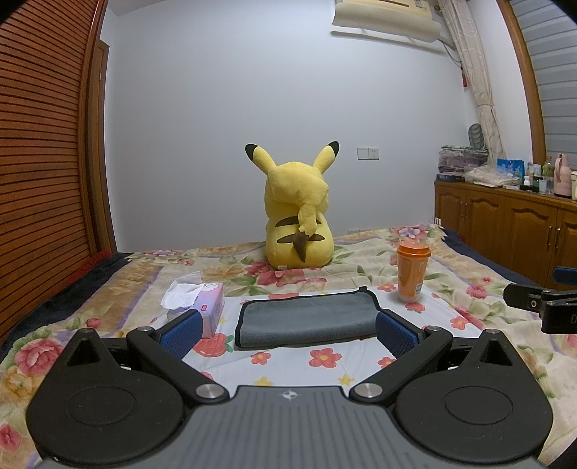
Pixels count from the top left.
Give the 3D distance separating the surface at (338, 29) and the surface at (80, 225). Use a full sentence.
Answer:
The distance separating the surface at (338, 29) and the surface at (80, 225) is roughly 209cm.
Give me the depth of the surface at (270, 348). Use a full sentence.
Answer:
From the viewpoint of this photo, the surface at (270, 348) is 45cm away.
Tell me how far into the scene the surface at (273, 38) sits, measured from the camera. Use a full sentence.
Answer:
From the lens, the surface at (273, 38) is about 150cm away.
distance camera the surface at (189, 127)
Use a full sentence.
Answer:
In this image, the depth of the surface at (189, 127) is roughly 162cm.
